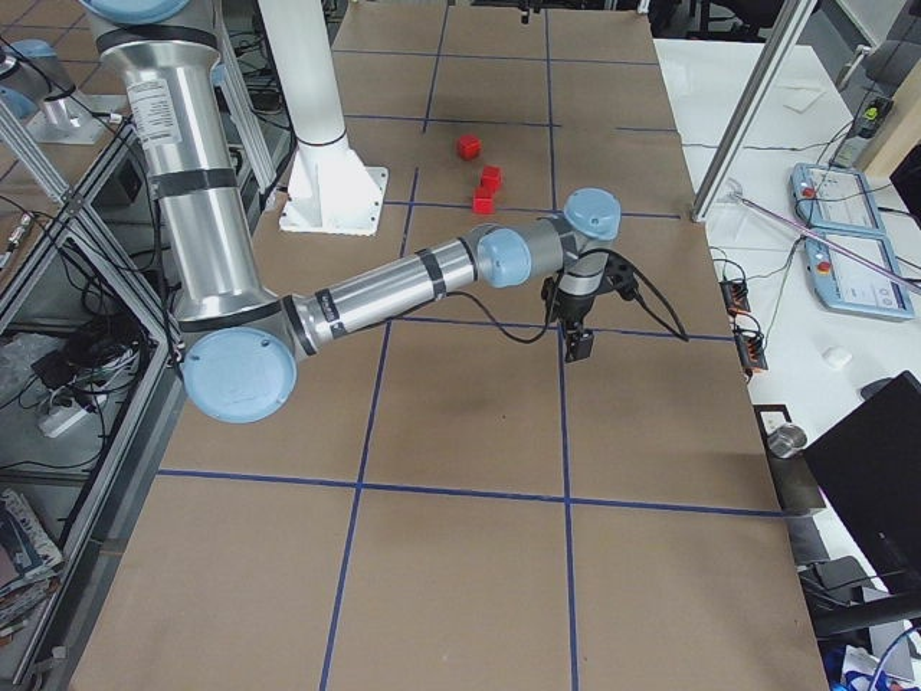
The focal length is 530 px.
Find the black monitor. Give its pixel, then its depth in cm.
(865, 467), 86.1 cm
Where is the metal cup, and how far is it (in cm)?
(783, 442), 108.4 cm
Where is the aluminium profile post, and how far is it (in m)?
(789, 22), 1.021 m
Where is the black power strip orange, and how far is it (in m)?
(734, 292), 1.385 m
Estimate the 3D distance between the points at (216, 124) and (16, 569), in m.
1.600
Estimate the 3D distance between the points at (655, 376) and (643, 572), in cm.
41.4
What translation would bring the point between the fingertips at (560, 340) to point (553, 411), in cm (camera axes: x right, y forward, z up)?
1.1, 13.8, -14.9
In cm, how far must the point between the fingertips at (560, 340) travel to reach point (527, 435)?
22.7
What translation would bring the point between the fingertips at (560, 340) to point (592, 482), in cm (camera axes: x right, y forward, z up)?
7.1, 5.0, -27.6
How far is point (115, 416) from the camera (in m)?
1.910
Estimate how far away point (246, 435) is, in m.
1.085
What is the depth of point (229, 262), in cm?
59.5
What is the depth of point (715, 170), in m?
1.325
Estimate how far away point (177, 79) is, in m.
0.545
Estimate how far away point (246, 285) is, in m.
0.608
